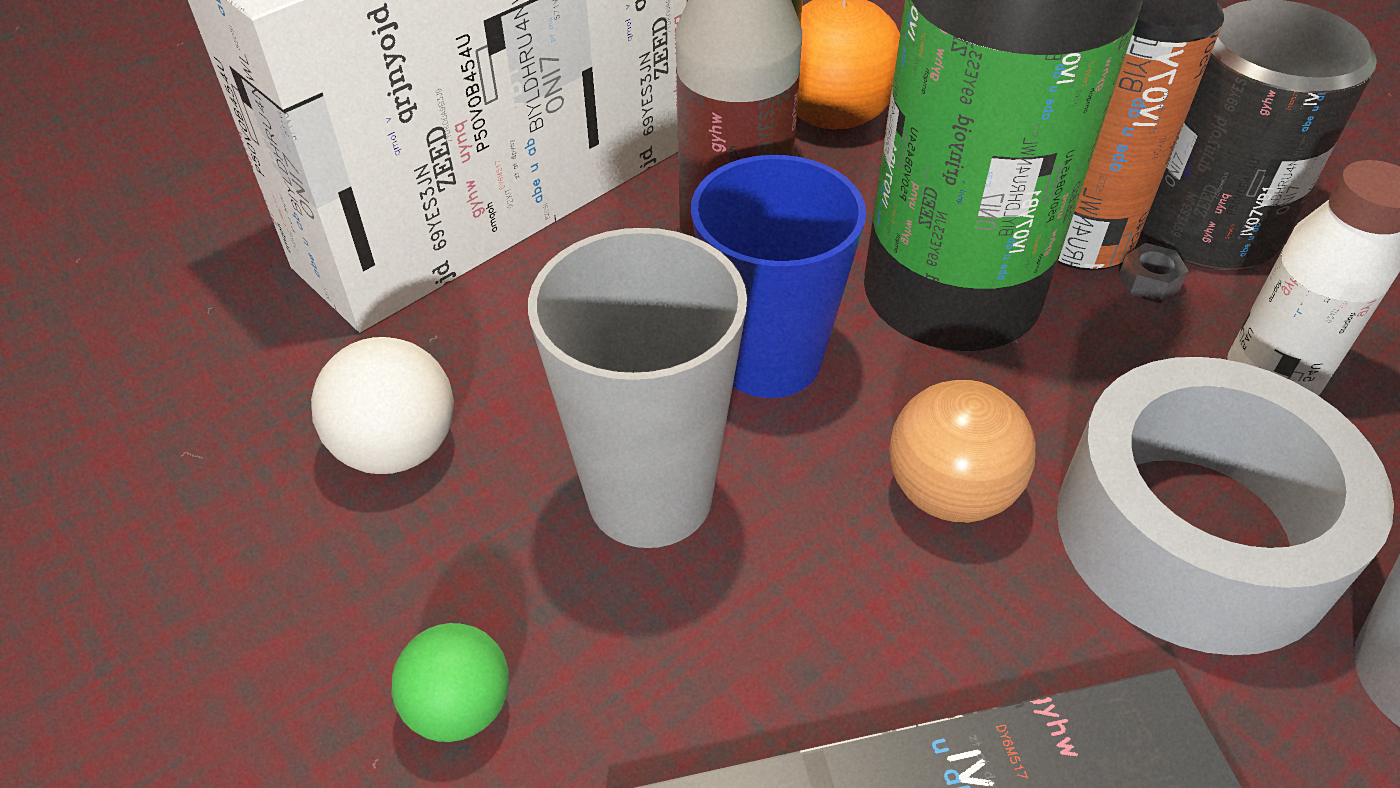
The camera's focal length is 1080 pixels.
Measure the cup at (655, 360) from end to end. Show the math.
Actual span ≈ 12.1 cm
Opposite edges: (614, 231), (705, 518)
Apparent span = sqrt((705 - 614)^2 + (518 - 231)^2) = 301 px
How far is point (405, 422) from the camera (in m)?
0.42
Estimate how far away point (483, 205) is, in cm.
52.5
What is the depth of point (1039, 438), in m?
0.47
